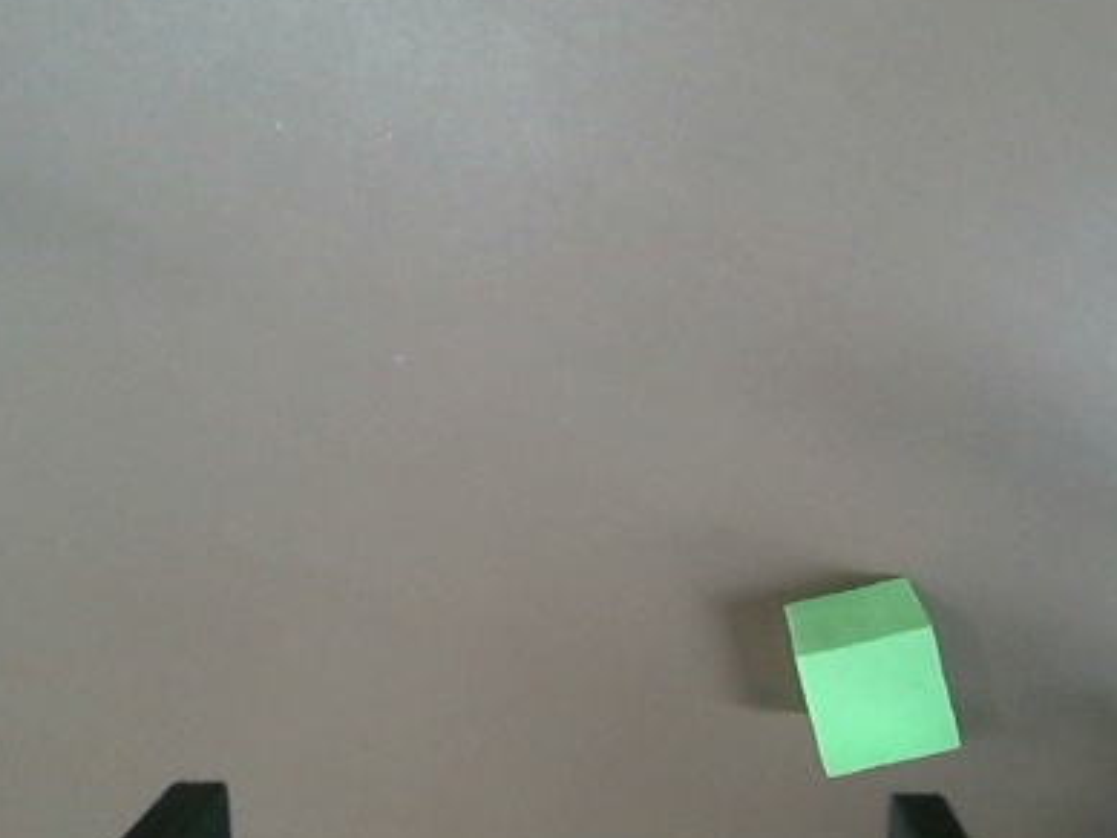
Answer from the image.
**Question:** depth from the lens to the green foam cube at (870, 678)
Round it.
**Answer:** It's roughly 48 cm from the lens.

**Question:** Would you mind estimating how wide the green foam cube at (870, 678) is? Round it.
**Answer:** Approximately 6 cm.

